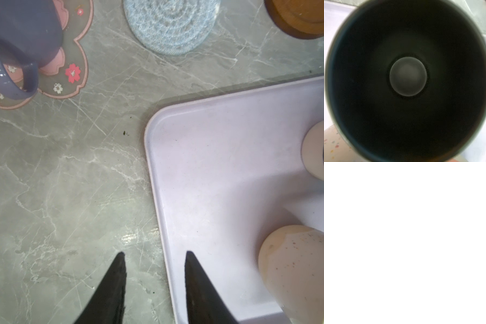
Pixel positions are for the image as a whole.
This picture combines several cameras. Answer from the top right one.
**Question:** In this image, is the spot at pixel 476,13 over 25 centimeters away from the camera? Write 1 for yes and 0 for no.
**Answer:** 0

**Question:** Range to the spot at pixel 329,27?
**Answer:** 14.5 centimeters

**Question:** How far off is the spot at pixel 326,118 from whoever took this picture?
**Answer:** 15.6 centimeters

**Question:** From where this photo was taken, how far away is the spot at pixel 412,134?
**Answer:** 7.4 centimeters

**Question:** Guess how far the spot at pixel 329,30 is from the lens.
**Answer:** 14.6 centimeters

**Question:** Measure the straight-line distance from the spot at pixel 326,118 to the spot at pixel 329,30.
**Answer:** 13.1 centimeters

